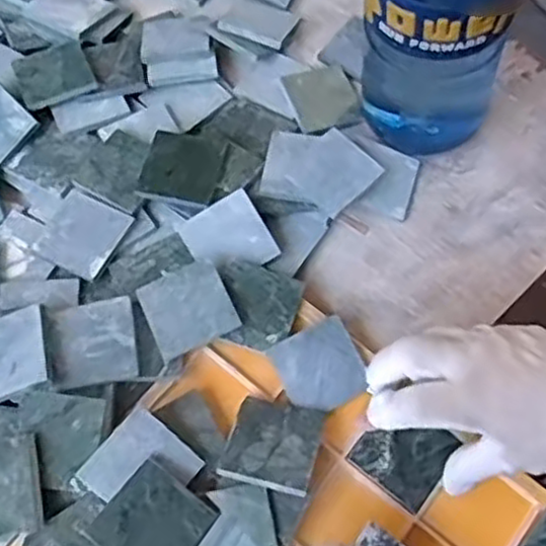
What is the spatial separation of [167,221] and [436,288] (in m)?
0.179

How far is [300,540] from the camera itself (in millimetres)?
416

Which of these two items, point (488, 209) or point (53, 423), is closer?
point (53, 423)

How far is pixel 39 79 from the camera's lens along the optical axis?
1.692 feet

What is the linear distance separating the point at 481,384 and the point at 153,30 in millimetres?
350

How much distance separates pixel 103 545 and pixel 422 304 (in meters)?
0.230

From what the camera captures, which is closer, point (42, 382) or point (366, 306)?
point (42, 382)

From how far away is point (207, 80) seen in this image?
0.521 meters

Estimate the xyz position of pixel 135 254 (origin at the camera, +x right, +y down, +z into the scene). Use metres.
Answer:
(-0.087, -0.012, 0.476)

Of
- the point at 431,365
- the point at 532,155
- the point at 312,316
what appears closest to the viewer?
the point at 431,365

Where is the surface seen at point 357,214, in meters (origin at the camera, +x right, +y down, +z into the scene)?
(0.056, -0.039, 0.493)

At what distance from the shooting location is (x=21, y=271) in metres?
0.481

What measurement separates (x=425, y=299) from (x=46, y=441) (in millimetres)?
238

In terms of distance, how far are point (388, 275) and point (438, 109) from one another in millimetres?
120

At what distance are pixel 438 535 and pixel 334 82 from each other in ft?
1.011

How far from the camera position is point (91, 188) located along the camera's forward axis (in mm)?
487

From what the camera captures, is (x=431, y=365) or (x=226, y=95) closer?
(x=431, y=365)

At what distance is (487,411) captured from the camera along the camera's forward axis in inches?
14.34

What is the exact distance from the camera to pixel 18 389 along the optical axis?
0.423 m

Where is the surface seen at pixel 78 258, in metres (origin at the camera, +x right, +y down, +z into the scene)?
(-0.121, -0.009, 0.474)

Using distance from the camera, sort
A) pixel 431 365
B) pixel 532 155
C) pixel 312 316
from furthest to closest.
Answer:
pixel 532 155 → pixel 312 316 → pixel 431 365

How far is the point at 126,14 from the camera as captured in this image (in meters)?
0.566

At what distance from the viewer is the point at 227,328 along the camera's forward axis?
439mm
